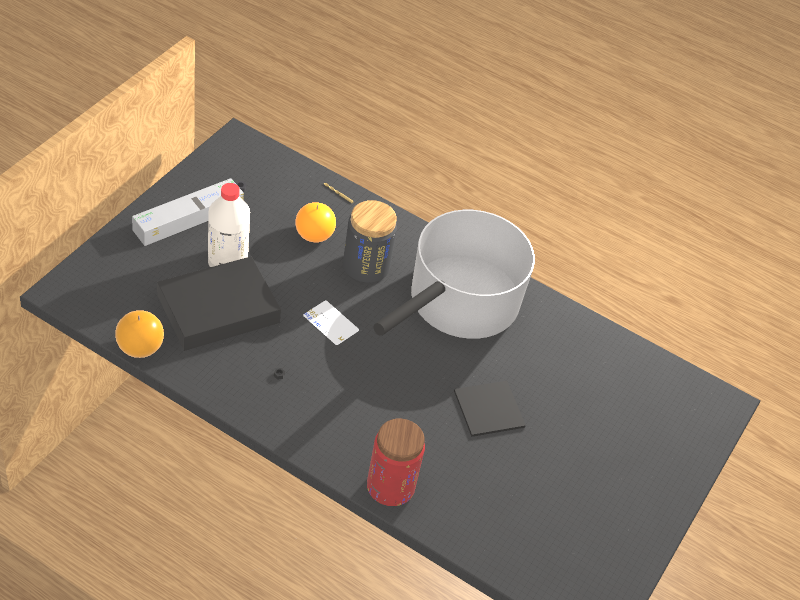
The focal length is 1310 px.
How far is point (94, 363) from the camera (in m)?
2.760
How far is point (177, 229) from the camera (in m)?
2.307
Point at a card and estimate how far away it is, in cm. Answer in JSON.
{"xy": [331, 322], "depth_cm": 222.3}
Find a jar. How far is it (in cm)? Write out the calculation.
Location: (370, 241)
Edge pixels: (364, 281), (375, 201)
Size in pixels = √((375 − 364)² + (281 − 201)²) = 81 px
Actual size ≈ 14.3 cm
Depth = focal length × actual size ÷ size in pixels = 1310 × 14.3 ÷ 81 = 231.3 cm
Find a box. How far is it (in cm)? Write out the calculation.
Location: (177, 214)
Edge pixels: (181, 198), (192, 226)
Size in pixels = √((192 − 181)² + (226 − 198)²) = 30 px
Actual size ≈ 5.3 cm
Depth = focal length × actual size ÷ size in pixels = 1310 × 5.3 ÷ 30 = 231.4 cm
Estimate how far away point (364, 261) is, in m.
2.247
